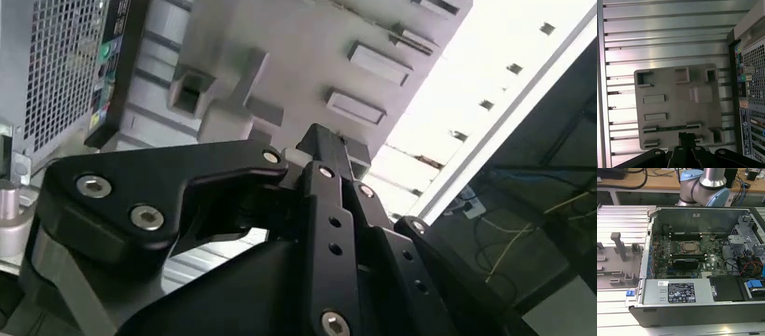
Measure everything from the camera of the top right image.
Query: Any idea how far the surface at (707, 129) is from the grey fixture tray at (671, 91), in centimetres? A rough figure will do.
Result: 13 centimeters
Query: Let me know the depth of the surface at (723, 126). Use centimetres. A rough figure will do.
Result: It's roughly 37 centimeters from the lens.
Query: If you stretched a string from the surface at (712, 59) straight to the surface at (643, 88), how long would it be, in centimetres? A rough figure will do.
Result: Somewhere around 20 centimeters.
Query: Compute the depth of the grey fixture tray at (671, 91) in camera coordinates. Use centimetres. A rough figure will do.
Result: Depth: 36 centimeters.
Query: the surface at (712, 59) or the surface at (758, 68) nearer to camera
Result: The surface at (758, 68) is closest.
Query: Depth to the surface at (707, 129), please. Use centimetres. A rough figure will do.
Result: It's roughly 36 centimeters from the lens.
Query: distance the surface at (634, 66) and the surface at (614, 134)
Use centimetres. A rough figure will do.
Result: 19 centimeters or so.
